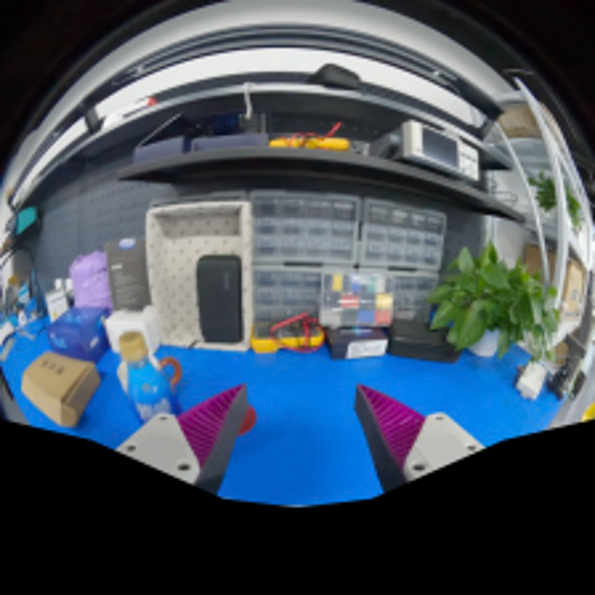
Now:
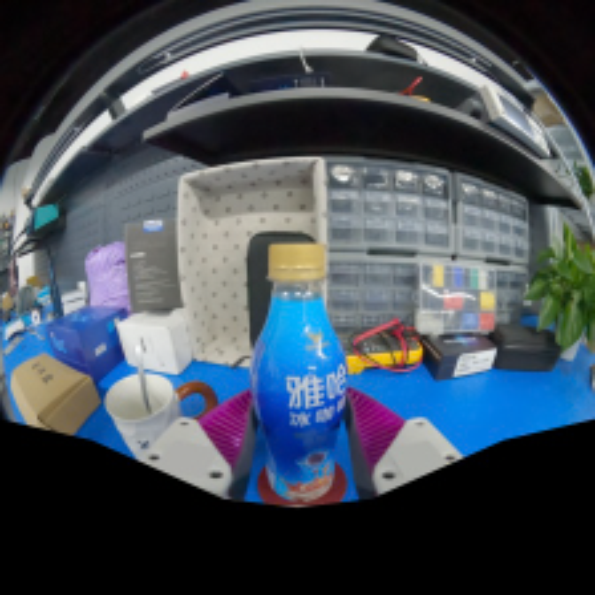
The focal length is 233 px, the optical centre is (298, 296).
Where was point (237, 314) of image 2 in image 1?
[191, 309]
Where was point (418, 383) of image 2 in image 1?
[318, 361]
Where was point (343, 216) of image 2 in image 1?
[266, 237]
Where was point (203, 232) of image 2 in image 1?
[164, 249]
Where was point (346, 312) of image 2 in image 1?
[268, 306]
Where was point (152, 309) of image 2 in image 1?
[129, 307]
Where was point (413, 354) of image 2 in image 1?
[314, 340]
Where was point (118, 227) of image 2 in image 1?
[91, 231]
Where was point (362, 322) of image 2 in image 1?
[280, 314]
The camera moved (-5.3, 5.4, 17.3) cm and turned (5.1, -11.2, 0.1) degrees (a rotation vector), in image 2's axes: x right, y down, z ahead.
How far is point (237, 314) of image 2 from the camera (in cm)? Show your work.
Match in image 1: (191, 309)
Lens distortion: too large to triangulate
Depth by eye ≈ 46.5 cm
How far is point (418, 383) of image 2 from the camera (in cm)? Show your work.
Match in image 1: (318, 361)
Lens distortion: too large to triangulate
Depth by eye ≈ 32.7 cm
